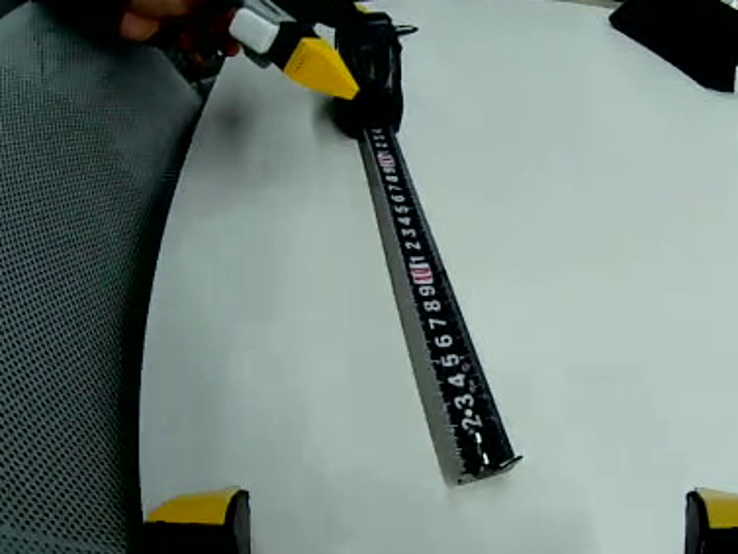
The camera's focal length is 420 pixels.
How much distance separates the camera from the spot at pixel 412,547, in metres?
0.139 metres

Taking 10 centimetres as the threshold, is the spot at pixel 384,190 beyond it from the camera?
yes

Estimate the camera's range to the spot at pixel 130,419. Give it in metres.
0.197 metres

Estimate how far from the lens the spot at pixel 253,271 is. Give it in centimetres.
23.3 centimetres

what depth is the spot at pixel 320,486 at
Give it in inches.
6.3 inches

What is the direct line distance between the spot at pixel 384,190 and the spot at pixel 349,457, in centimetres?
15.1 centimetres

